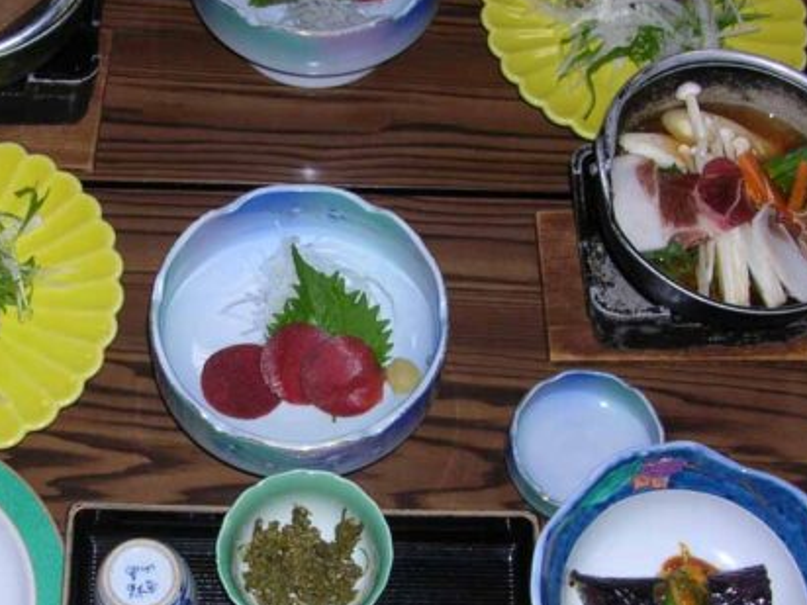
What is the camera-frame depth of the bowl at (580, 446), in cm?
92.8
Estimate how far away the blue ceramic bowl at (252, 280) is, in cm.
92.9
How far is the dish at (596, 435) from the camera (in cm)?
92.8
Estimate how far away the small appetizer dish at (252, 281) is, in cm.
92.9
